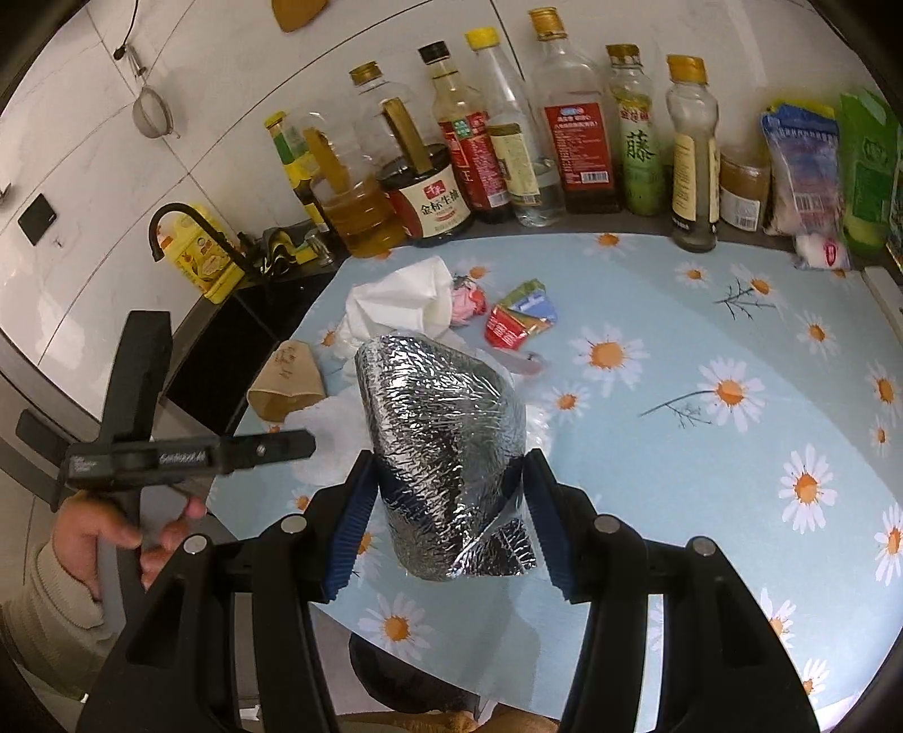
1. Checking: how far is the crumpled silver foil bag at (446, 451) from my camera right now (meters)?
0.101
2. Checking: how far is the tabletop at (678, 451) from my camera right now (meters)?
0.189
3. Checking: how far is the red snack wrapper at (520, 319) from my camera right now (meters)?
0.284
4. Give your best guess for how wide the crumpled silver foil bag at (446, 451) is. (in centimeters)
4.9
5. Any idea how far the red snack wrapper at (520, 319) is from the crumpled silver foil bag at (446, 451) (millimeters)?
205
